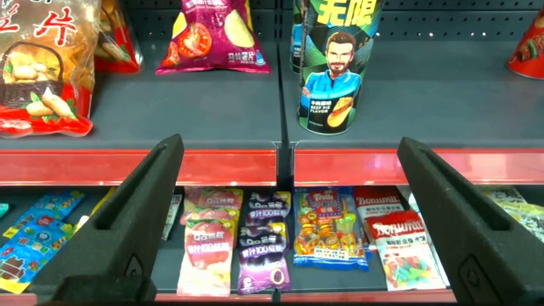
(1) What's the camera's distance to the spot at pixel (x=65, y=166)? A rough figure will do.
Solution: about 0.30 m
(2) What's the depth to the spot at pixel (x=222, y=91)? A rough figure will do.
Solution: about 0.37 m
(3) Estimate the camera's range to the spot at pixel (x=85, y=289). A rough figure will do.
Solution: about 0.06 m
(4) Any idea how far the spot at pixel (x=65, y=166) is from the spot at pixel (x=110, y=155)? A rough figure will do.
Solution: about 0.06 m
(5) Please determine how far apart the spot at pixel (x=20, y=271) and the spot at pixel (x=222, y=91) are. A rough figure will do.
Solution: about 0.74 m
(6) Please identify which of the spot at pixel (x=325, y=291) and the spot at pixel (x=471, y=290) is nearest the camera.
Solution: the spot at pixel (x=471, y=290)
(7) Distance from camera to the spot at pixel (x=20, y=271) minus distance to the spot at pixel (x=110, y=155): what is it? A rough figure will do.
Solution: about 0.40 m
